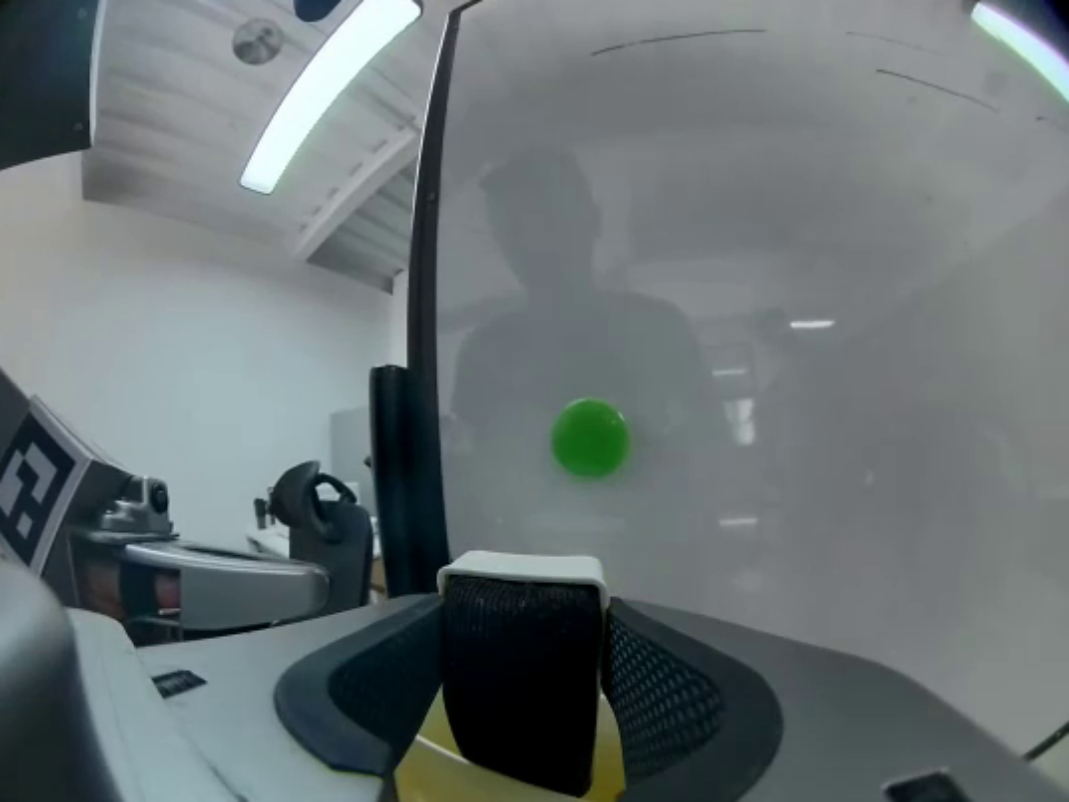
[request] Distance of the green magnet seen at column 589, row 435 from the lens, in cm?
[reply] 11.5 cm
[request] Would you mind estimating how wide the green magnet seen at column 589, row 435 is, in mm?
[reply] 31 mm
